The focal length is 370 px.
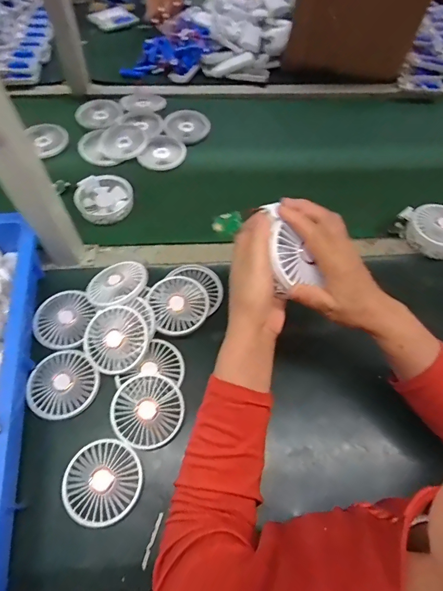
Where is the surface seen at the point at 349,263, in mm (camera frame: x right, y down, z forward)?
(131, -33, 377)

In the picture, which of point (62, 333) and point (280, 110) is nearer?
point (62, 333)

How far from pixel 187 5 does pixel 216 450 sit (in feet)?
2.974

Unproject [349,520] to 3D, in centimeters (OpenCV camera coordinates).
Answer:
(10.3, 18.0, 29.6)

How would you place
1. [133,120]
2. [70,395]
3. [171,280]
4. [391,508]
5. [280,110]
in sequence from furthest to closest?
[280,110]
[133,120]
[171,280]
[70,395]
[391,508]

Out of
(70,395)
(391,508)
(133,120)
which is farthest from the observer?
(133,120)

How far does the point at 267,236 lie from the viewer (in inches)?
14.52

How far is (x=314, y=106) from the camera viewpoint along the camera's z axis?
0.796 m

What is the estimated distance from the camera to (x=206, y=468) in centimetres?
34.5

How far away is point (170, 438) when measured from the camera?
1.469ft

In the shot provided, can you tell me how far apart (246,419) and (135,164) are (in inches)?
20.04

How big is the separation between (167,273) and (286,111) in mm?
511

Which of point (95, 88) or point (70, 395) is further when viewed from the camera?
point (95, 88)

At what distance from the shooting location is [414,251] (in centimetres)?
57.9

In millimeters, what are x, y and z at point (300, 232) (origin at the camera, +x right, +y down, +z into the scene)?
(80, -64, 375)

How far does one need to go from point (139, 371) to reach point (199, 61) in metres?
0.687

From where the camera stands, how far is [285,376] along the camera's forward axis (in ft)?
1.639

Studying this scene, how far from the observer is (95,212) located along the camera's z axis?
60.1 cm

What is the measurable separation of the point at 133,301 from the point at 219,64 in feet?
1.934

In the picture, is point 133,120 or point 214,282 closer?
point 214,282

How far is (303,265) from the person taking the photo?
380 millimetres

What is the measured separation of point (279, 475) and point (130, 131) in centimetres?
62.3

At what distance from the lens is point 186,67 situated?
79.8cm
